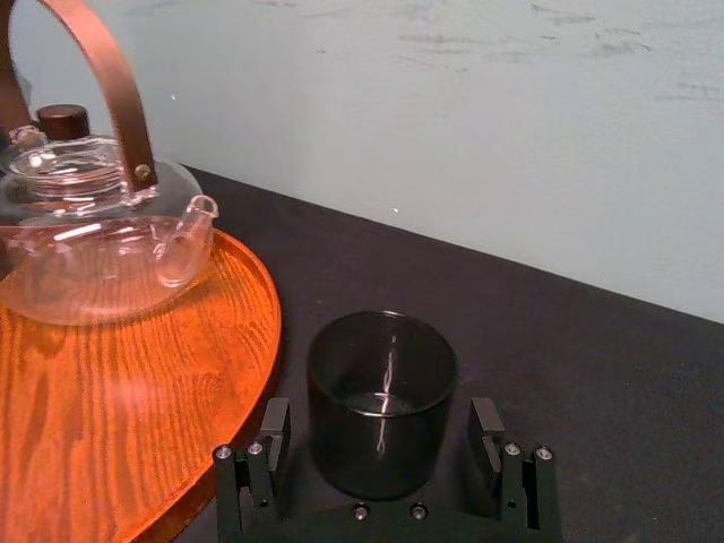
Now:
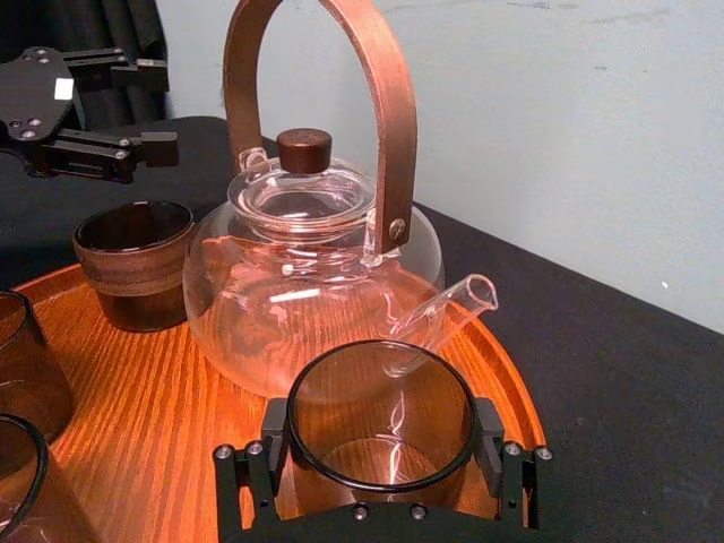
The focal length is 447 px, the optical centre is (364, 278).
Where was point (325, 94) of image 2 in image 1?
hidden
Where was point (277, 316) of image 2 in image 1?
[62, 252]
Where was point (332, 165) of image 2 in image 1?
[93, 134]
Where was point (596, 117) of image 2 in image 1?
[326, 88]
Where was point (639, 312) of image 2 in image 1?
[378, 231]
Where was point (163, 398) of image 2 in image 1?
out of view
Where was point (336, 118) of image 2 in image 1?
hidden
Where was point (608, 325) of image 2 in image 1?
[354, 242]
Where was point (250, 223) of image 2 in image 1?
[23, 183]
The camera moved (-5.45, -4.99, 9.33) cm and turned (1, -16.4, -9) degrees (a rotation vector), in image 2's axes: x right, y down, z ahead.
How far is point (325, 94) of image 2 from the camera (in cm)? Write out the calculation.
Same point in image 1: hidden, so can't triangulate
Depth ≈ 52.5 cm
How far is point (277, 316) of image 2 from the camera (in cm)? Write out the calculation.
Same point in image 1: (62, 252)
Lens distortion: small
Without the rotation = (62, 252) rotated by (-1, 16.4, 9) degrees = (228, 231)
Parallax in y = 231 − 316 = -85 px
Pixels from centre = 231 − 278 = -47 px
Depth = (focal length × move down − pixels from centre × move ahead) ÷ parallax = (447 × (-4.99) − (-47) × 9.33) ÷ (-85) = (-2230.53 − (-438.51)) ÷ (-85) = -1792.02 ÷ (-85) = 21.1 cm
